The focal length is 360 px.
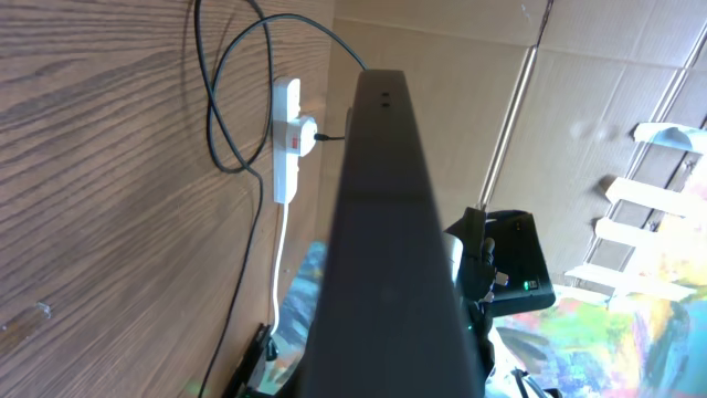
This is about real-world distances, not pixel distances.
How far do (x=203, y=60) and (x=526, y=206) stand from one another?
33.37 inches

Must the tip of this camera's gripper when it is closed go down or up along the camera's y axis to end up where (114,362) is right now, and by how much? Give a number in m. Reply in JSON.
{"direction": "down", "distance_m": 0.095}

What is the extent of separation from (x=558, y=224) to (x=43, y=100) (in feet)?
3.353

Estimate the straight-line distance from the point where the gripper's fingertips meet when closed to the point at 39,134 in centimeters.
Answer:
20.5

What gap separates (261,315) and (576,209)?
2.610ft

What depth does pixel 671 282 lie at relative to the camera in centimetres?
95.6

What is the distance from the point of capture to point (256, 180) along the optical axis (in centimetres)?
51.6

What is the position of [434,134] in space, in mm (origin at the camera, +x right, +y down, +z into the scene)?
(196, -159, 876)

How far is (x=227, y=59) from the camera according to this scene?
372 millimetres

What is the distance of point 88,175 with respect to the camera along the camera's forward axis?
0.743 feet

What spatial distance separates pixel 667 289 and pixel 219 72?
121.7 centimetres

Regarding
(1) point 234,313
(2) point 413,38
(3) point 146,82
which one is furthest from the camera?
(2) point 413,38

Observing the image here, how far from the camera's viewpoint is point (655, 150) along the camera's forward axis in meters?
0.817

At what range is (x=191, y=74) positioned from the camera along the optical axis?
31.6 cm

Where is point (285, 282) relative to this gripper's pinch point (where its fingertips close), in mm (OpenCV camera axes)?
(-151, 149, 698)

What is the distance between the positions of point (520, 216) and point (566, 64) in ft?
2.310

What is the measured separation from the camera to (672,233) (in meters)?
0.896

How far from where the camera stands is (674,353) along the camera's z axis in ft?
3.446

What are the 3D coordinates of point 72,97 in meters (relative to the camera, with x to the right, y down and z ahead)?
(-0.163, -0.059, 0.206)

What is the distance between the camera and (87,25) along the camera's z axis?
207 mm

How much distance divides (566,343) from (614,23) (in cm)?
89.1

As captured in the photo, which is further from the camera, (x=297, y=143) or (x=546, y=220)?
(x=546, y=220)

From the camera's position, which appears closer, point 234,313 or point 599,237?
point 234,313

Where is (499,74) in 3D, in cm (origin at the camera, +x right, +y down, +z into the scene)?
(32.5, -27.9, 79.8)

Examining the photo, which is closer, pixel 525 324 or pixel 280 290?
pixel 280 290

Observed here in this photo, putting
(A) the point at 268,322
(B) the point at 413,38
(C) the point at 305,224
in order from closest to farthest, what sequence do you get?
(A) the point at 268,322, (B) the point at 413,38, (C) the point at 305,224

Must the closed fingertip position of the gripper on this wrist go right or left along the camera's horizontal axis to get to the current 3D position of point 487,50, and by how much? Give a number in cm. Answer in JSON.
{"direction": "right", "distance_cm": 29.2}
